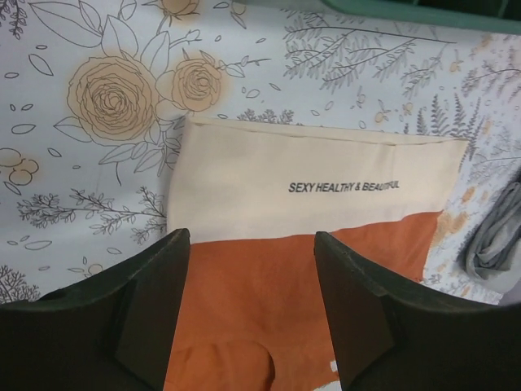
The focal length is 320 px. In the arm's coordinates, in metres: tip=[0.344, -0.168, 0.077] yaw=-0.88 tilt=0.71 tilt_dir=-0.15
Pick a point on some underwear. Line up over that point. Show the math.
Underwear: at (256, 186)
Where the gripper would land: (202, 196)
Error right in the picture ~ 0.036 m
Error up in the picture ~ -0.002 m
Picture right, in the arm's axes = (cos(yaw), sin(yaw)) = (cos(-0.88), sin(-0.88)) = (0.637, -0.771)
Picture up, in the arm's axes = (-sin(yaw), cos(yaw)) = (0.771, 0.637)
Move = error right * picture right + error up * picture up = 0.036 * (0.637, -0.771) + (-0.002) * (0.771, 0.637) = (0.021, -0.029) m
New position = tip + move = (0.344, -0.168) + (0.021, -0.029) = (0.365, -0.197) m
Length of the move = sqrt(0.021**2 + (-0.029)**2) = 0.036 m
Lined up before moving (within 0.02 m)? 0.036 >= 0.02, so no
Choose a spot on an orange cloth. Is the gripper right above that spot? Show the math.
Orange cloth: at (252, 333)
Where the gripper would land: (202, 196)
Error right in the picture ~ 0.033 m
Error up in the picture ~ -0.131 m
Picture right, in the arm's axes = (cos(yaw), sin(yaw)) = (cos(-0.88), sin(-0.88)) = (0.637, -0.771)
Picture up, in the arm's axes = (-sin(yaw), cos(yaw)) = (0.771, 0.637)
Move = error right * picture right + error up * picture up = 0.033 * (0.637, -0.771) + (-0.131) * (0.771, 0.637) = (-0.080, -0.109) m
New position = tip + move = (0.344, -0.168) + (-0.080, -0.109) = (0.264, -0.277) m
Length of the move = sqrt((-0.080)**2 + (-0.109)**2) = 0.135 m
Lined up (within 0.02 m)? 0.135 >= 0.02, so no
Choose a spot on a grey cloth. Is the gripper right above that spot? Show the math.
Grey cloth: at (492, 254)
Where the gripper would land: (202, 196)
Error right in the picture ~ 0.371 m
Error up in the picture ~ -0.155 m
Picture right, in the arm's axes = (cos(yaw), sin(yaw)) = (cos(-0.88), sin(-0.88)) = (0.637, -0.771)
Picture up, in the arm's axes = (-sin(yaw), cos(yaw)) = (0.771, 0.637)
Move = error right * picture right + error up * picture up = 0.371 * (0.637, -0.771) + (-0.155) * (0.771, 0.637) = (0.117, -0.385) m
New position = tip + move = (0.344, -0.168) + (0.117, -0.385) = (0.461, -0.553) m
Length of the move = sqrt(0.117**2 + (-0.385)**2) = 0.402 m
Lined up (within 0.02 m)? 0.402 >= 0.02, so no
